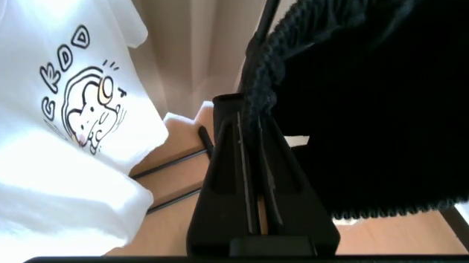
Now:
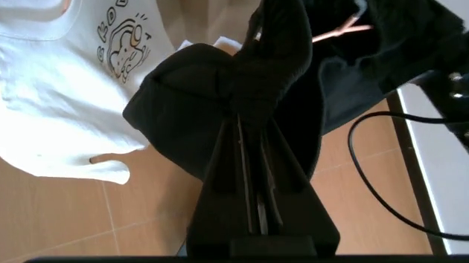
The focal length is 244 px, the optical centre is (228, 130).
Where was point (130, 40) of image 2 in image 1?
[98, 96]
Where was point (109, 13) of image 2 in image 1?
[62, 53]
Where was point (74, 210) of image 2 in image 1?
out of view
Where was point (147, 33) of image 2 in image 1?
[120, 89]
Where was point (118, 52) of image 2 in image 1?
[81, 111]
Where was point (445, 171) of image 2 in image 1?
out of view
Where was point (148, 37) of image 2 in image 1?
[122, 94]
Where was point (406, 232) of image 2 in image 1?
out of view
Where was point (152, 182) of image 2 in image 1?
out of view
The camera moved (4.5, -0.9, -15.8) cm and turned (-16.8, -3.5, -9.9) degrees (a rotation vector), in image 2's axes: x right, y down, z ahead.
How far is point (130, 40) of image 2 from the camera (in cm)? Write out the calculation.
In image 1: (98, 96)
Lens distortion: small
Without the rotation = (98, 96) rotated by (16.8, 3.5, 9.9) degrees = (119, -3)
Parallax in y = -3 − 40 = -43 px
Pixels from centre = -3 − 130 = -133 px
Depth = (focal length × move down − pixels from centre × move ahead) / parallax = (244 × (-0.9) − (-133) × (-15.8)) / (-43) = (-219.6 − 2101.4) / (-43) = -2321 / (-43) = 54.0 cm
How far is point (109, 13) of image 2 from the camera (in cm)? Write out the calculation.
In image 1: (62, 53)
Lens distortion: small
Without the rotation = (62, 53) rotated by (16.8, 3.5, 9.9) degrees = (81, -63)
Parallax in y = -63 − 13 = -76 px
Pixels from centre = -63 − 130 = -193 px
Depth = (focal length × move down − pixels from centre × move ahead) / parallax = (244 × (-0.9) − (-193) × (-15.8)) / (-76) = (-219.6 − 3049.4) / (-76) = -3269 / (-76) = 43.0 cm
